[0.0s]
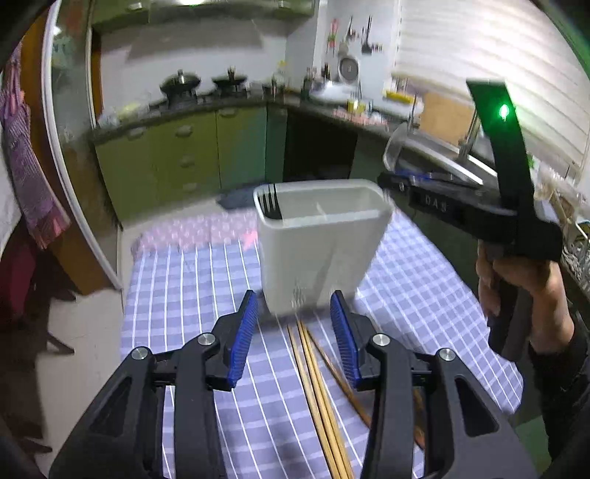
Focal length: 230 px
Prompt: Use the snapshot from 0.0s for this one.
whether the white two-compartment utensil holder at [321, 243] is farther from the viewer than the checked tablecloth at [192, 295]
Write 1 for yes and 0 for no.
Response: 0

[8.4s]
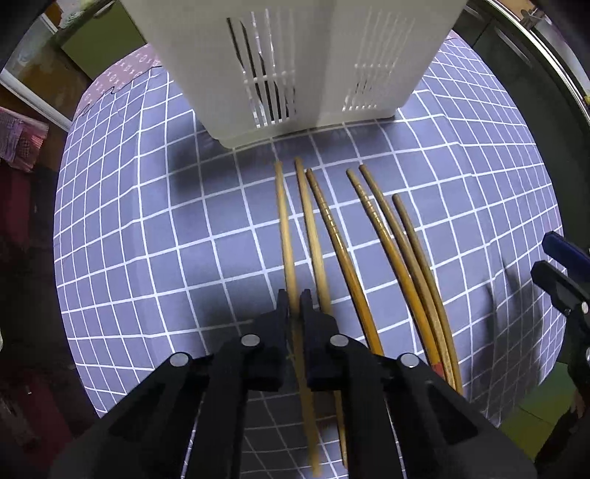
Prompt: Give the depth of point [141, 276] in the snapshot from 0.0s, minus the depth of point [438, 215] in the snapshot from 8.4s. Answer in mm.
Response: 193

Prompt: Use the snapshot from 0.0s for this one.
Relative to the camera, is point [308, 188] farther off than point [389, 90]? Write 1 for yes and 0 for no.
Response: 0

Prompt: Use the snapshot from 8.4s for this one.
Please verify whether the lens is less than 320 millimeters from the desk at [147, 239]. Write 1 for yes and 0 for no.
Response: 1

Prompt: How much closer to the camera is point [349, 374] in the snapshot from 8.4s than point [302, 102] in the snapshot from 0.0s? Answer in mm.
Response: 1288

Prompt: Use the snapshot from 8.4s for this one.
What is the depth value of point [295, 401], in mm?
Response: 120

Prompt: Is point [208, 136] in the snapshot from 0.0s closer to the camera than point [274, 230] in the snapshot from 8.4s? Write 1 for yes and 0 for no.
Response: 0

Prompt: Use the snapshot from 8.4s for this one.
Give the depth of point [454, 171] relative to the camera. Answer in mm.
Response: 132

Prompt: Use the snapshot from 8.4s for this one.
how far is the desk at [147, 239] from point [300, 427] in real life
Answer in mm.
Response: 168

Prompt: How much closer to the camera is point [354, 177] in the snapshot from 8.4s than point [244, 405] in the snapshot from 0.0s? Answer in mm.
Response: 71

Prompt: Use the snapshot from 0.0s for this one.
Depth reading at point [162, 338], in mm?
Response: 251

